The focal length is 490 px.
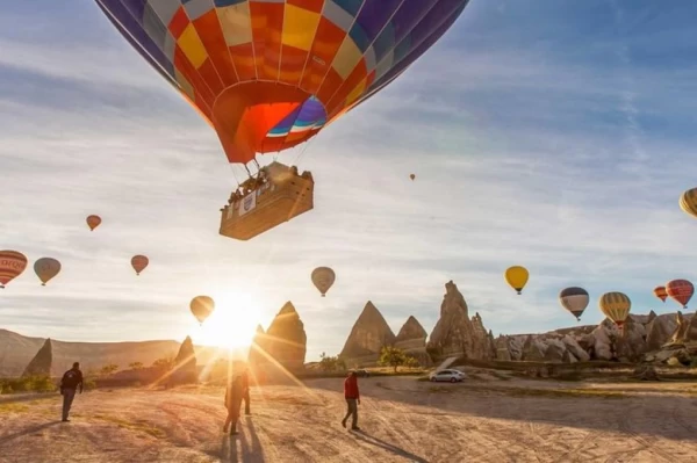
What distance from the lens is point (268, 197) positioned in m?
14.7

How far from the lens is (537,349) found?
7100 centimetres

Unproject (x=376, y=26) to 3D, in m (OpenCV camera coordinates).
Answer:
(0.94, -6.76, 16.14)

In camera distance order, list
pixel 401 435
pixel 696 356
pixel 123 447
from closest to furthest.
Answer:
pixel 123 447
pixel 401 435
pixel 696 356

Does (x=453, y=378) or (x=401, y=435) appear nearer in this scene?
(x=401, y=435)

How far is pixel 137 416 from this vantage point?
1497cm

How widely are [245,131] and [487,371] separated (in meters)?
26.9

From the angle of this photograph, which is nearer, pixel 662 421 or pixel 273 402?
pixel 662 421

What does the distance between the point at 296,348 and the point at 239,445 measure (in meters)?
48.8

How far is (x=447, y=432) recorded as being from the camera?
41.5 feet

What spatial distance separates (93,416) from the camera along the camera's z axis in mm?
14828

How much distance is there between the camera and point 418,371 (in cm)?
3872

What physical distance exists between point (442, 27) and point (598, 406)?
15299 millimetres

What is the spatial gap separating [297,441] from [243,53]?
11.4 meters

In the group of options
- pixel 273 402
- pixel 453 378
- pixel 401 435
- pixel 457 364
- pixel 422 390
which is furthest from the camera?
pixel 457 364

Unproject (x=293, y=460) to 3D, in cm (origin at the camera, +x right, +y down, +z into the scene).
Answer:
(-107, 443, 949)

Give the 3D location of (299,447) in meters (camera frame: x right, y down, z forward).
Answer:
(-1.07, 4.70, 10.67)

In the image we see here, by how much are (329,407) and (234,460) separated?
350 inches

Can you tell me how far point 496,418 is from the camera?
15258 mm

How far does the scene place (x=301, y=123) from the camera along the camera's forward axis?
17688 mm

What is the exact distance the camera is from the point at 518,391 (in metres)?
23.4

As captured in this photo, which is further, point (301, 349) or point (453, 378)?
point (301, 349)

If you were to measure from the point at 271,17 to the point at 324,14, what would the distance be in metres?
1.64
